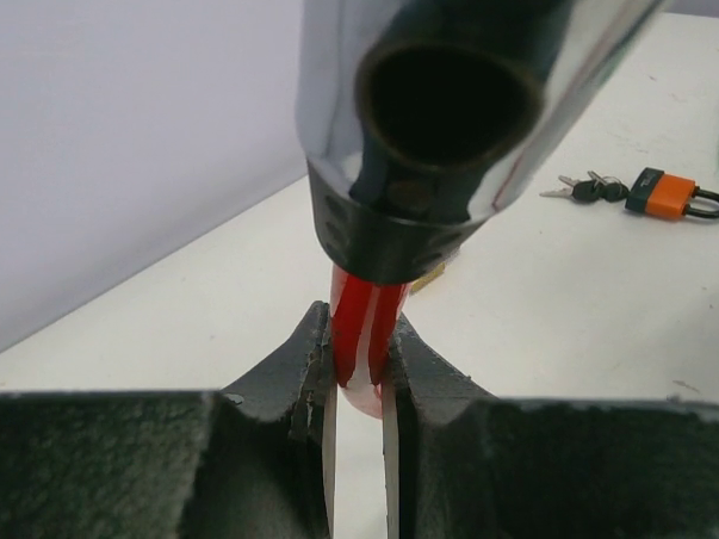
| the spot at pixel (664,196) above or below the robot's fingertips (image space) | above |
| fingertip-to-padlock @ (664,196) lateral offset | right 253 mm |
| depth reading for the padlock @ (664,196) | 391 mm |
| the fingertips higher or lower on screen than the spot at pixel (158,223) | lower |
